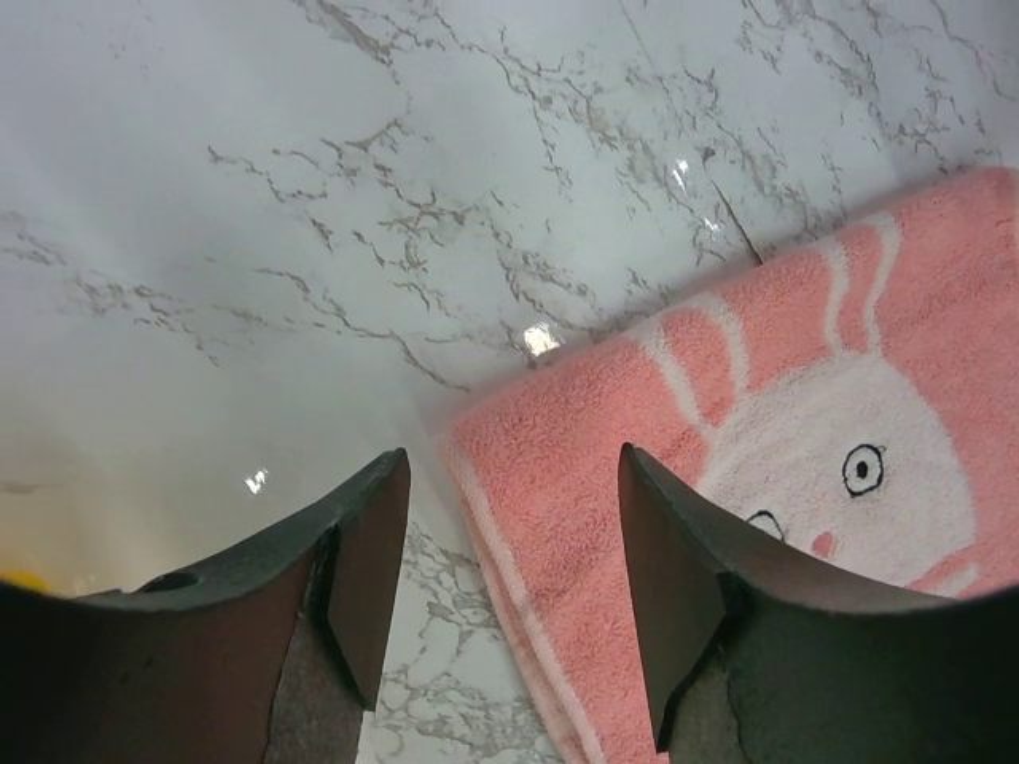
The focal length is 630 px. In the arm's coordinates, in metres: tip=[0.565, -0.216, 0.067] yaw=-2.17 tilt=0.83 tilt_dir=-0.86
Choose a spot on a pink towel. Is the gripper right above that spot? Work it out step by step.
Pink towel: pixel (830, 393)
Spot straight below the gripper: (483, 440)
Offset right in the image ≈ 0.132 m
Offset up in the image ≈ 0.008 m
Image right, in the arm's axes = (cos(yaw), sin(yaw)) = (cos(-2.17), sin(-2.17)) = (-0.564, -0.826)
Image up, in the arm's axes = (-sin(yaw), cos(yaw)) = (0.826, -0.564)
Move = offset right × image right + offset up × image up = 0.132 × (-0.564, -0.826) + 0.008 × (0.826, -0.564) = (-0.068, -0.114) m
New position = tip + move = (0.565, -0.216) + (-0.068, -0.114) = (0.497, -0.330) m
Distance to move = √((-0.068)² + (-0.114)²) = 0.133 m
Lined up (within 0.02 m)? 0.133 ≥ 0.02, so no
